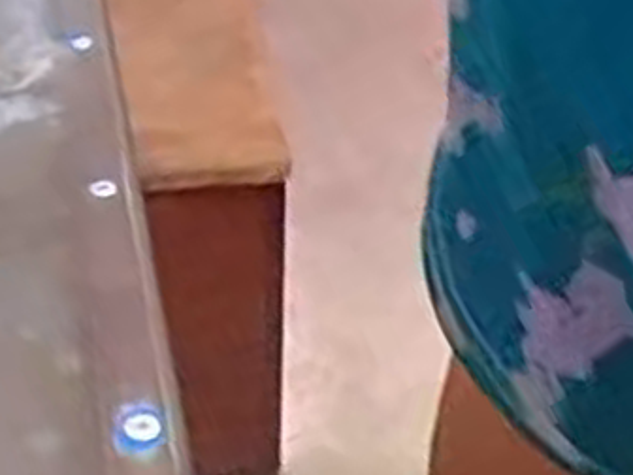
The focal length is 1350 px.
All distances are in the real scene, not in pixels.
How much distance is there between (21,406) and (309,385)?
0.938m

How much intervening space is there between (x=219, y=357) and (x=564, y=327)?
830 mm

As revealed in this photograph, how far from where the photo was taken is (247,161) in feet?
3.159

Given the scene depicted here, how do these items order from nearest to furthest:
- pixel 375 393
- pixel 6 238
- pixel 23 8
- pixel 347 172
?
1. pixel 6 238
2. pixel 23 8
3. pixel 375 393
4. pixel 347 172

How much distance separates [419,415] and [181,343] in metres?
0.268

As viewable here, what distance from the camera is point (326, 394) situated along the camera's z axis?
4.046ft

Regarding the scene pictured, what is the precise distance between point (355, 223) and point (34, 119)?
111.4 centimetres

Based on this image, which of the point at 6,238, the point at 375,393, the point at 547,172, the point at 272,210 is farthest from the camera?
the point at 375,393

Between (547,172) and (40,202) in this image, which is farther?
(40,202)

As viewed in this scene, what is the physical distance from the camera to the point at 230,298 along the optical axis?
103.1 cm

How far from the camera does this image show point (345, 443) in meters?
1.180

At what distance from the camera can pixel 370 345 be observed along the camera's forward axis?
1.279 meters

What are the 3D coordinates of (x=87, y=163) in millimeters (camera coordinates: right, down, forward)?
(-69, -22, 405)

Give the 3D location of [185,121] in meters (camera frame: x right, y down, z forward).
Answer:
(-0.094, -0.084, 0.967)

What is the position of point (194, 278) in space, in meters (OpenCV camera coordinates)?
(-0.091, 0.030, 1.010)

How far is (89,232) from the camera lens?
0.374 meters

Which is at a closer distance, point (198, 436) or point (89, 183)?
point (89, 183)

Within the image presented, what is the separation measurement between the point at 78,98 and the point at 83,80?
0.012 m

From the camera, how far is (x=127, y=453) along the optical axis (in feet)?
0.981

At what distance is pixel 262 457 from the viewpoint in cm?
112.1

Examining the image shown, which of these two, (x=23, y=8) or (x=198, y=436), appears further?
(x=198, y=436)

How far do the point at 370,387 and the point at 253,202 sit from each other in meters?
0.318

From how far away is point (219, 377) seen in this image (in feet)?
3.499
